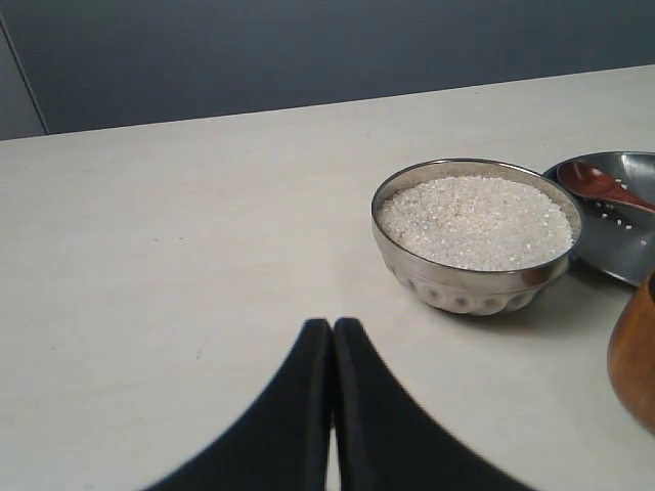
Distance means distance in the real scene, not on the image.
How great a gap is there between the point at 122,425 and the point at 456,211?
0.839ft

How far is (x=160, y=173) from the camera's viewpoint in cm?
52.1

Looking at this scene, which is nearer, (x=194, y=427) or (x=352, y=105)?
(x=194, y=427)

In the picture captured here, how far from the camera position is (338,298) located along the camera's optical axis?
0.359 m

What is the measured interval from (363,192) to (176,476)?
0.418 m

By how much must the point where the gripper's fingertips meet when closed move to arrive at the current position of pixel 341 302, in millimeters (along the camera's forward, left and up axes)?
(237, -9, -25)

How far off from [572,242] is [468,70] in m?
0.618

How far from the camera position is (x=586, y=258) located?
1.198ft

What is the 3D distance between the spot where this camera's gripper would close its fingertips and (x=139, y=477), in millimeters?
199

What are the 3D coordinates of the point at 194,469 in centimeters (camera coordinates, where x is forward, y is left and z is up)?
(6.3, 1.6, -3.0)

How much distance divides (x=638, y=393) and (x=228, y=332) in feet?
0.779

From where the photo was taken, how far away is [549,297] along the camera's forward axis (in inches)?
13.81

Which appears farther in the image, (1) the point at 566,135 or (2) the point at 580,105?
(2) the point at 580,105

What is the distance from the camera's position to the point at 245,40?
0.794 m

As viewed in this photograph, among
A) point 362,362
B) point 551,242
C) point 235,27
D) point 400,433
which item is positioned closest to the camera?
point 400,433

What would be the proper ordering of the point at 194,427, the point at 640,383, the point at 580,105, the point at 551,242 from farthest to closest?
the point at 580,105 > the point at 551,242 > the point at 194,427 > the point at 640,383

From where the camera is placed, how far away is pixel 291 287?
1.216ft

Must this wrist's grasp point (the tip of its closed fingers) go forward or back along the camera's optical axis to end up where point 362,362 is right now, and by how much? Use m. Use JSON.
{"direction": "back", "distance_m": 0.027}

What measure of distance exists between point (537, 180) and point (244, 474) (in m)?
0.345

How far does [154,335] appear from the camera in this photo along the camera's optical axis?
13.40 inches

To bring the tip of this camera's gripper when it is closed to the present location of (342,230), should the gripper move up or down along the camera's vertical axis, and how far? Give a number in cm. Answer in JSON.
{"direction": "up", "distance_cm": 2.5}

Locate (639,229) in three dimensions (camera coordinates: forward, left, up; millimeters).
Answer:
(406, -250, -6)

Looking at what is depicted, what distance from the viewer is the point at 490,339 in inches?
12.73

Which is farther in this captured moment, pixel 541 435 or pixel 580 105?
pixel 580 105

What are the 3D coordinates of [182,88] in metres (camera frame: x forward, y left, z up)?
(0.823, 0.232, 0.218)

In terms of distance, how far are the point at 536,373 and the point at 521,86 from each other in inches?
18.43

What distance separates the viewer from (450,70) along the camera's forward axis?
0.857 meters
